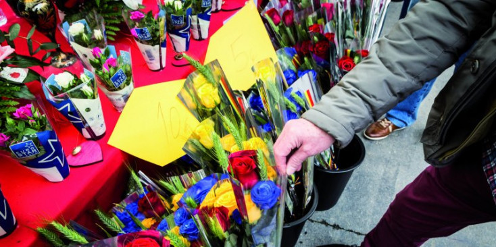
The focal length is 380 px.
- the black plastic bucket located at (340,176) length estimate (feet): 0.9
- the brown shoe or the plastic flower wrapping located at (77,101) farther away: brown shoe
